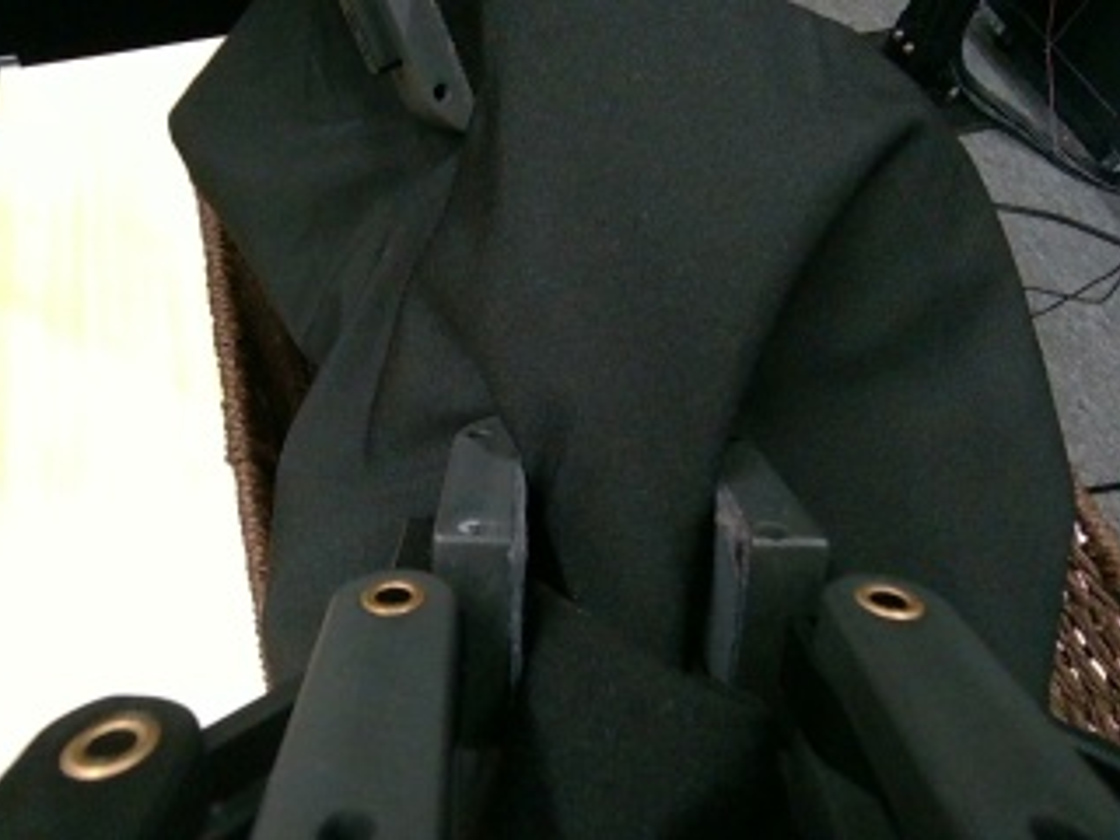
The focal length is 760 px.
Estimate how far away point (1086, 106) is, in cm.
135.5
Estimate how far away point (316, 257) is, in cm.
17.7
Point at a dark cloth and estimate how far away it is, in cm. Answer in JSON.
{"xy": [663, 271], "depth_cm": 9.1}
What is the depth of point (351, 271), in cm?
17.1
